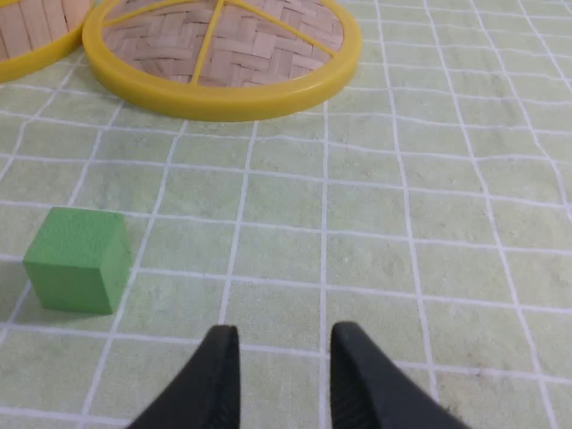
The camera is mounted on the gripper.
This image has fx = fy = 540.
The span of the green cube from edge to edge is 52 mm.
